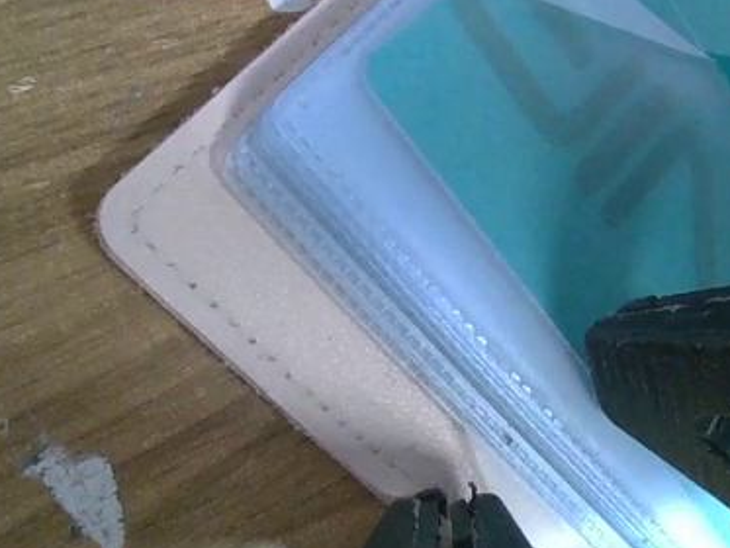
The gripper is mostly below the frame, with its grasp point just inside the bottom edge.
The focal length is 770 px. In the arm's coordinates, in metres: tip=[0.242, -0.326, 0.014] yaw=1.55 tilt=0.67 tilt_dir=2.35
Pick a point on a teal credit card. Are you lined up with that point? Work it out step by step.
Teal credit card: pixel (593, 91)
Going straight down, the gripper lands at: (447, 545)
Offset right in the image ~ 0.017 m
Offset up in the image ~ 0.056 m
Image right, in the arm's axes = (cos(yaw), sin(yaw)) = (cos(1.55), sin(1.55)) = (0.021, 1.000)
Image up, in the arm's axes = (-sin(yaw), cos(yaw)) = (-1.000, 0.021)
Move = offset right * image right + offset up * image up = 0.017 * (0.021, 1.000) + 0.056 * (-1.000, 0.021) = (-0.056, 0.018) m
New position = tip + move = (0.242, -0.326) + (-0.056, 0.018) = (0.186, -0.308) m
Distance to move = sqrt((-0.056)**2 + 0.018**2) = 0.059 m
Lined up (within 0.02 m)? 0.059 >= 0.02, so no
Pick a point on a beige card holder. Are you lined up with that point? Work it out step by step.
Beige card holder: pixel (177, 228)
Going straight down, the gripper lands at: (447, 545)
Offset right in the image ~ -0.031 m
Offset up in the image ~ 0.038 m
Image right, in the arm's axes = (cos(yaw), sin(yaw)) = (cos(1.55), sin(1.55)) = (0.021, 1.000)
Image up, in the arm's axes = (-sin(yaw), cos(yaw)) = (-1.000, 0.021)
Move = offset right * image right + offset up * image up = -0.031 * (0.021, 1.000) + 0.038 * (-1.000, 0.021) = (-0.039, -0.030) m
New position = tip + move = (0.242, -0.326) + (-0.039, -0.030) = (0.203, -0.356) m
Distance to move = sqrt((-0.039)**2 + (-0.030)**2) = 0.049 m
Lined up (within 0.02 m)? 0.049 >= 0.02, so no
